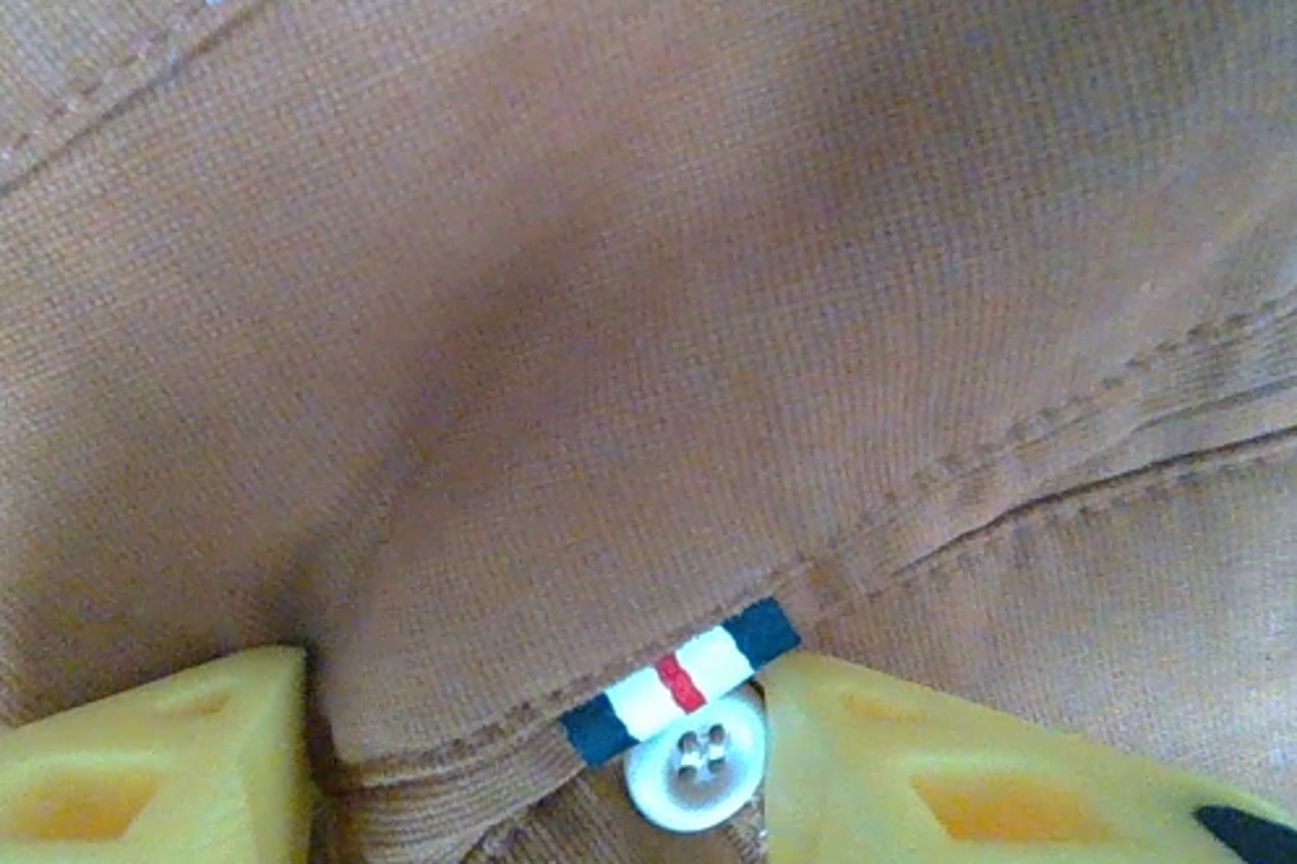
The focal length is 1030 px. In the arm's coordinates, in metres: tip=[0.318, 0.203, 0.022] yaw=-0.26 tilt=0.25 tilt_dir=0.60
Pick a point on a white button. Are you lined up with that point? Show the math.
White button: pixel (700, 760)
Where the gripper would land: (537, 699)
Gap right in the image ≈ 0.012 m
Gap up in the image ≈ 0.000 m
Image right, in the arm's axes = (cos(yaw), sin(yaw)) = (cos(-0.26), sin(-0.26)) = (0.966, -0.257)
Image up, in the arm's axes = (-sin(yaw), cos(yaw)) = (0.257, 0.966)
Move = gap right × image right + gap up × image up = 0.012 × (0.966, -0.257) + 0.000 × (0.257, 0.966) = (0.012, -0.003) m
Goal = tip + move = (0.318, 0.203) + (0.012, -0.003) = (0.330, 0.200) m
Length of the move = √(0.012² + (-0.003)²) = 0.012 m
Lined up (within 0.02 m)? 0.012 < 0.02, so yes
